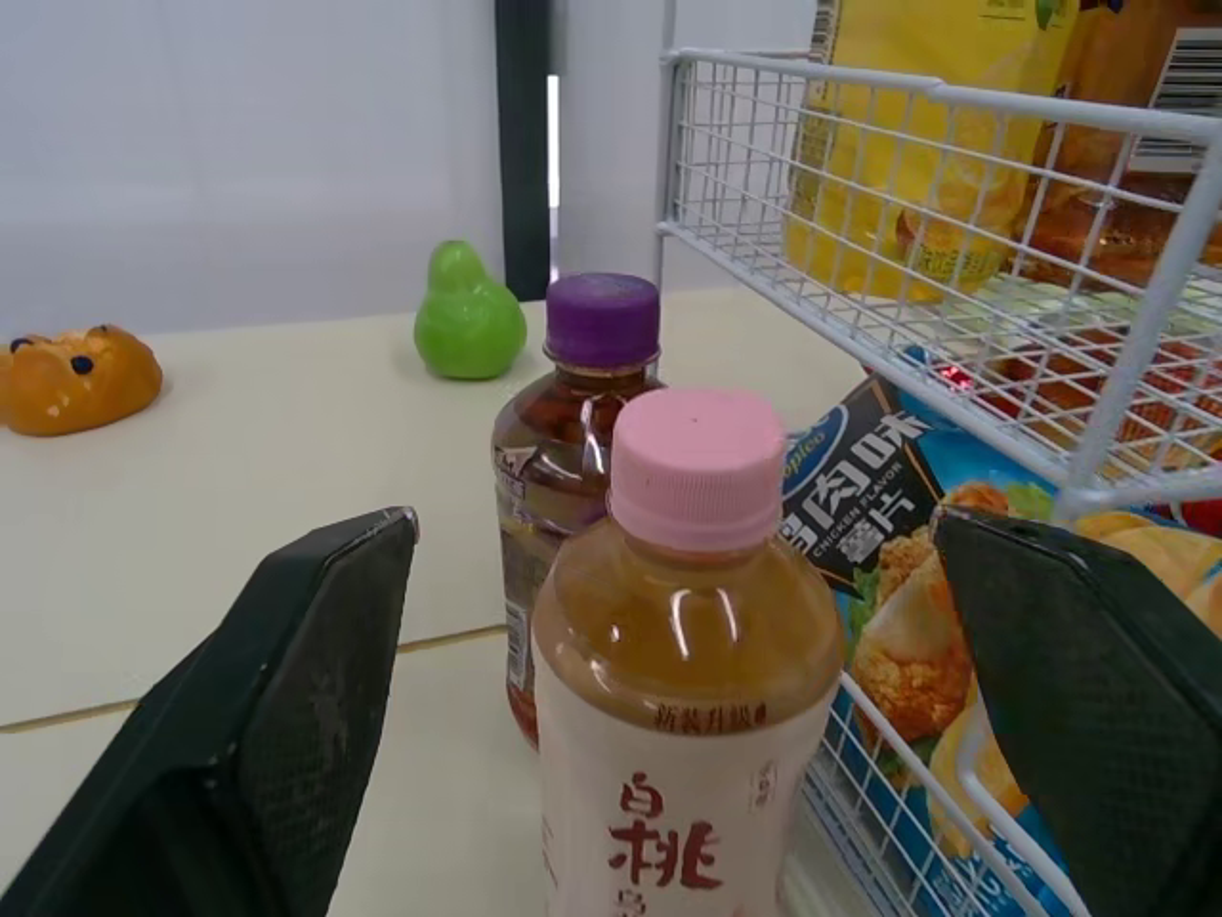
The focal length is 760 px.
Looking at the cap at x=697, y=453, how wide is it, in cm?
Approximately 2.8 cm
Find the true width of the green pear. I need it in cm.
Approximately 6.9 cm
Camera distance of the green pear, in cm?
Approximately 48.1 cm
